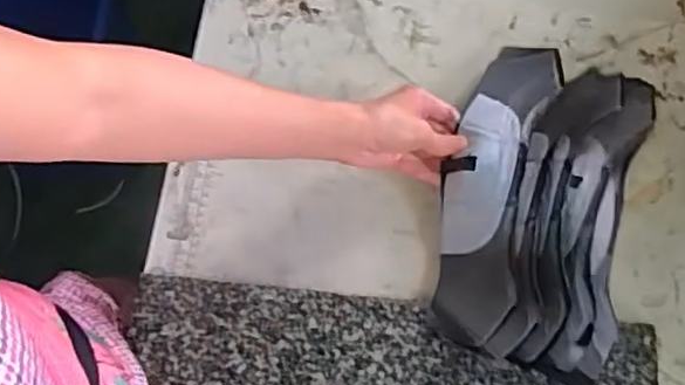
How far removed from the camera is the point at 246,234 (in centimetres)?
65.6

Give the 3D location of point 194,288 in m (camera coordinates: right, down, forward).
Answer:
(-0.125, 0.082, 0.619)

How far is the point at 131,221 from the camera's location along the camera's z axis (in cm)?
151.5

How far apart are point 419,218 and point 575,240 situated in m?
0.141

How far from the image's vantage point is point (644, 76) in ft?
2.358

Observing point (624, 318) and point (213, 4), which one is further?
point (213, 4)

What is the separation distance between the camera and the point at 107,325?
60.0 cm

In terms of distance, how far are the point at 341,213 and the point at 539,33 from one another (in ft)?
0.944

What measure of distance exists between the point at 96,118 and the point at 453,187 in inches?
12.30

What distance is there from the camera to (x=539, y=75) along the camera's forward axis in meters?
0.675

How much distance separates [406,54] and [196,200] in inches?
10.25

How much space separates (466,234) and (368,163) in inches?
4.28

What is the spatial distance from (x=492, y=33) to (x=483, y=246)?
24.6 centimetres

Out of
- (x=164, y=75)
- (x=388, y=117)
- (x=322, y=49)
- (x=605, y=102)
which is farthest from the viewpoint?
(x=322, y=49)

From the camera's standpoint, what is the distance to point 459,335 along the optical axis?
58.6 centimetres

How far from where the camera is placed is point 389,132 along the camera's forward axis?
58.5cm

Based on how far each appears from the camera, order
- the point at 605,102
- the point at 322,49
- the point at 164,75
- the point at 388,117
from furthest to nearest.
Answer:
the point at 322,49 → the point at 605,102 → the point at 388,117 → the point at 164,75

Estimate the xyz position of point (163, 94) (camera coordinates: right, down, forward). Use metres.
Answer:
(-0.117, -0.065, 0.483)

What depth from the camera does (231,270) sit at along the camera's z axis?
25.23 inches

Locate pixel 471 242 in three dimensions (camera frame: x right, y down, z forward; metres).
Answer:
(0.114, 0.044, 0.621)

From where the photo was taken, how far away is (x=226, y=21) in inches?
29.31

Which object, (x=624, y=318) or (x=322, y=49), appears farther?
(x=322, y=49)

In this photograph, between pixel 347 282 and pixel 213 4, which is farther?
pixel 213 4
